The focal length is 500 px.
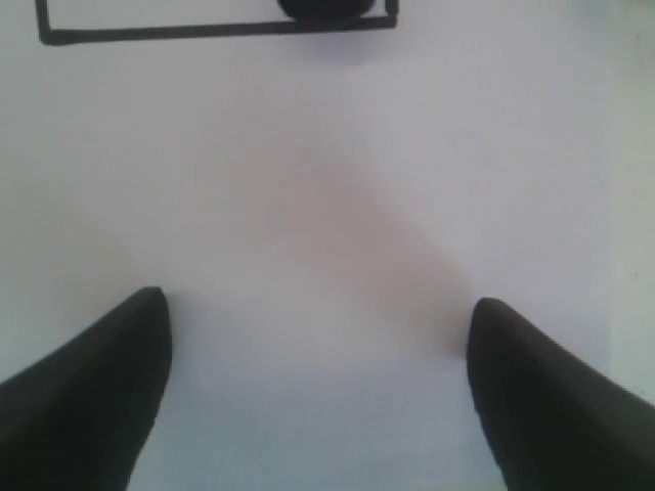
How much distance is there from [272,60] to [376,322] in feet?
0.23

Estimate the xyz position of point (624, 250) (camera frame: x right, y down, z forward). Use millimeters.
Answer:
(75, 6, 129)

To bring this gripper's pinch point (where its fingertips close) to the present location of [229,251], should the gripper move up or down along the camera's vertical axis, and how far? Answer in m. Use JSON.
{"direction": "up", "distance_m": 0.025}

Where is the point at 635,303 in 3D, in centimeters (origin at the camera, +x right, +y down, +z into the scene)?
(7.8, 2.0, 12.9)

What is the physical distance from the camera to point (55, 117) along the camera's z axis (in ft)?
0.40

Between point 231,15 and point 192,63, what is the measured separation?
0.049ft

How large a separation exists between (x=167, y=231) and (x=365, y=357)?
2.31 inches

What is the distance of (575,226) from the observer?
0.13 metres

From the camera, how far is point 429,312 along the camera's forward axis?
0.421 feet

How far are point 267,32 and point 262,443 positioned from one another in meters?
0.10

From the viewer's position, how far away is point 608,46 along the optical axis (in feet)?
0.40

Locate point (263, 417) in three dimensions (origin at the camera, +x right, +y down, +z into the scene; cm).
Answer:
(-1.6, 4.9, 12.8)

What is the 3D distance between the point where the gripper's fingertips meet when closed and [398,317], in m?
0.02

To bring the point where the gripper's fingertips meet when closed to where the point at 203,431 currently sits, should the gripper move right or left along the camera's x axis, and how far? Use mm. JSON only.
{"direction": "left", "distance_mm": 30}

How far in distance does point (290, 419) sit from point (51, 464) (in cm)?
6.6

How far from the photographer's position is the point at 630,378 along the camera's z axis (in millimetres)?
130

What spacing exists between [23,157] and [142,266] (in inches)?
1.51

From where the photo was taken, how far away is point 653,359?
129 mm

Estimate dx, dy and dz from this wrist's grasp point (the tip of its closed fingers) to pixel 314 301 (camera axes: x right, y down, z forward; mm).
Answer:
(-2, -13, 7)

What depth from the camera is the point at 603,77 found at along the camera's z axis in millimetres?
123

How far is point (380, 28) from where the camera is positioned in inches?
4.88

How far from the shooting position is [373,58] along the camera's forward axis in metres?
0.12
